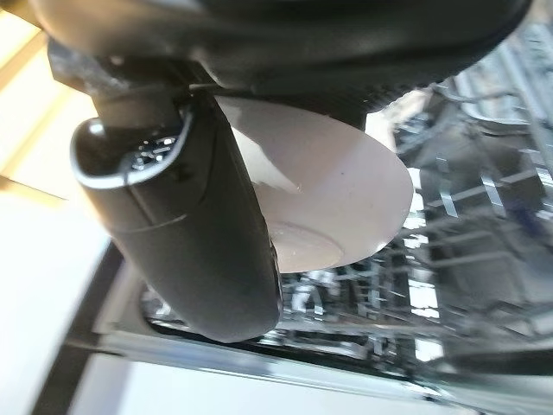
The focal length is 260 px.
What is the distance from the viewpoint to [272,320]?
10.8 centimetres

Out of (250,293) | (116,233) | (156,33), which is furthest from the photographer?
(250,293)

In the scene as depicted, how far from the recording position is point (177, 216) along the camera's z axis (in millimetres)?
60

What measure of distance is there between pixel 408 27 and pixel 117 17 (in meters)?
0.049

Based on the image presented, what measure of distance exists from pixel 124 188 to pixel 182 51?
0.029m

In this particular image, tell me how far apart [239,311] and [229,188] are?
0.176 feet

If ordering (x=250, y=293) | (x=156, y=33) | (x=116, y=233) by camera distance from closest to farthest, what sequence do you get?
1. (x=156, y=33)
2. (x=116, y=233)
3. (x=250, y=293)

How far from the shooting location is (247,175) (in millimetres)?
72

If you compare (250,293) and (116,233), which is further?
(250,293)

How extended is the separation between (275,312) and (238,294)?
0.024m

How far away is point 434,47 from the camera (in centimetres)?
5.1

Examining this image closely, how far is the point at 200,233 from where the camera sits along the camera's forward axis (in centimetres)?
6.4

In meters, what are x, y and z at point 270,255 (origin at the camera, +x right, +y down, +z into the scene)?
(-0.002, 0.014, 0.094)

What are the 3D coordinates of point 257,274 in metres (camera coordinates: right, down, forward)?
(-0.006, 0.020, 0.091)

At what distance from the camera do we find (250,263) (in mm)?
84

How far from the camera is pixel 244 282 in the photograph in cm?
8.8

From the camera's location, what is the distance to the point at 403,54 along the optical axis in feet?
0.170

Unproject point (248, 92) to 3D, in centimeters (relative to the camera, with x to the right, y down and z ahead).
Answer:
(-0.7, -3.2, 6.8)

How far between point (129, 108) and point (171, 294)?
0.172 ft

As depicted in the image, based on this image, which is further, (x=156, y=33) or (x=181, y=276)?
(x=181, y=276)

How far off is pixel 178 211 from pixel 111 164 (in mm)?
17

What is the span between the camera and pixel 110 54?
4.6cm
